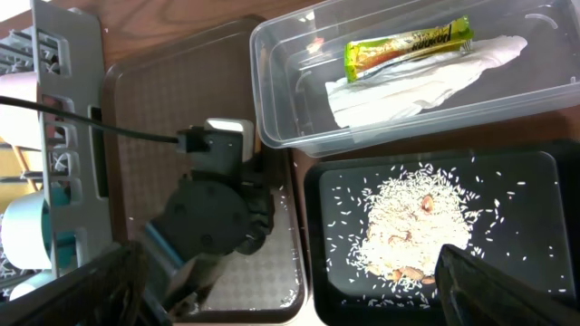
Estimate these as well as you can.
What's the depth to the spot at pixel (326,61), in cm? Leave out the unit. 36.7
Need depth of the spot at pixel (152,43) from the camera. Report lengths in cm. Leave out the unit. 46.2
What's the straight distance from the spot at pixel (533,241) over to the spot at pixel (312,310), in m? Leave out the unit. 0.253
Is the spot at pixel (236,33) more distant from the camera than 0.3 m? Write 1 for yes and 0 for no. 1
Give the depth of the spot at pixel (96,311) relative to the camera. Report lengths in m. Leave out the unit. 0.077
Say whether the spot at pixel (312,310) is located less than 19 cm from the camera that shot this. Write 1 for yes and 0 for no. 0
